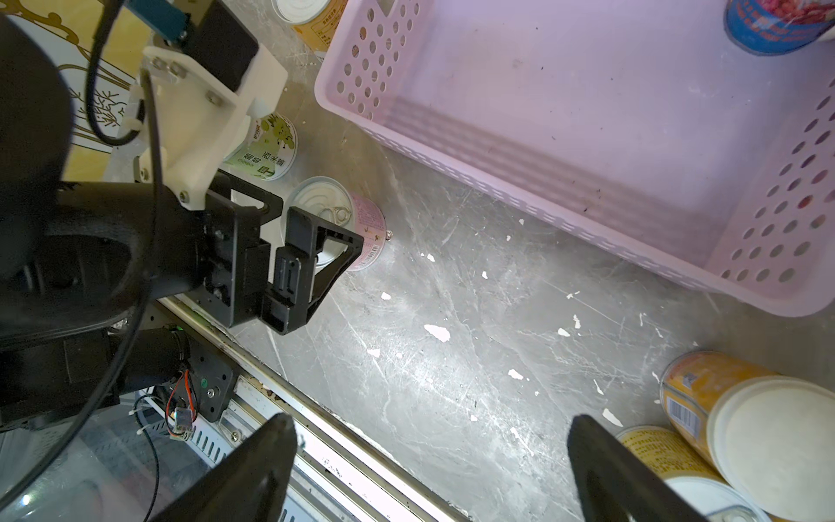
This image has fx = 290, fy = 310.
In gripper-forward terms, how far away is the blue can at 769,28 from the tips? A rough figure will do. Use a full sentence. Counting only the direction the gripper points, the blue can at 769,28 is ahead of the jaw tips by 19 centimetres.
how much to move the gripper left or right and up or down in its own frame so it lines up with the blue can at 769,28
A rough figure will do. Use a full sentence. In the gripper's frame, pointing the fingers straight at the blue can at 769,28 calls for a shift of 24 centimetres right and 13 centimetres up.
